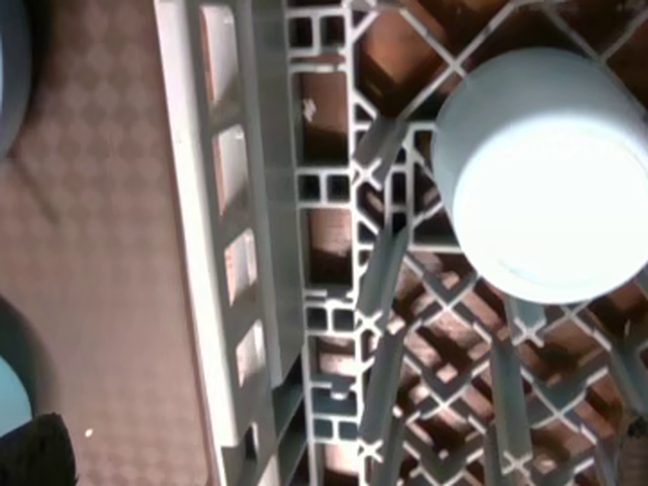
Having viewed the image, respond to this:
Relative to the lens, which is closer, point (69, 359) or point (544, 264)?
point (544, 264)

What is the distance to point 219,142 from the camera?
0.632ft

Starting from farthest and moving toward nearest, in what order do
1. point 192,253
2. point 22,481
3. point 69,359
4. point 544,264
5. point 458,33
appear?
point 69,359 → point 458,33 → point 192,253 → point 544,264 → point 22,481

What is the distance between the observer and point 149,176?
29.7 centimetres

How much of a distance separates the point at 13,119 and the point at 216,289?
148mm

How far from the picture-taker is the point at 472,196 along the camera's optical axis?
0.517 feet

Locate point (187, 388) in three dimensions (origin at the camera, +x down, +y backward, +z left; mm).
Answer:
(85, -341, 79)

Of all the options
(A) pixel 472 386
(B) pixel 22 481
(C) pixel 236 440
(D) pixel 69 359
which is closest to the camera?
(B) pixel 22 481

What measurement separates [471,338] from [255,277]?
0.121 m

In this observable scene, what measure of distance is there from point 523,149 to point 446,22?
114 mm

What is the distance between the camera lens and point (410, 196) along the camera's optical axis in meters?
0.256

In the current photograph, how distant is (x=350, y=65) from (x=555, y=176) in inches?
4.65

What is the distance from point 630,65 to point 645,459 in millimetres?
193

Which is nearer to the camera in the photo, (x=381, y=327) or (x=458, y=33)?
(x=381, y=327)

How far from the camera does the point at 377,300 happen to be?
0.201 meters

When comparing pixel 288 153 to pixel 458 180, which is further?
pixel 288 153

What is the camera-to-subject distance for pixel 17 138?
30.6cm

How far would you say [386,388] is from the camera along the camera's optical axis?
9.46 inches

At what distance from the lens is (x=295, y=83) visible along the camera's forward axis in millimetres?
256

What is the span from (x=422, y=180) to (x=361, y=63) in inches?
2.28

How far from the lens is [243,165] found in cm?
20.9

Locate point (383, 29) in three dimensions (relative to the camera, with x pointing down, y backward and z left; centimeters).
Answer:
(-9.1, -24.8, -2.5)

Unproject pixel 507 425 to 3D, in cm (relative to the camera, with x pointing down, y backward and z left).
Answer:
(6.8, -21.5, -6.8)
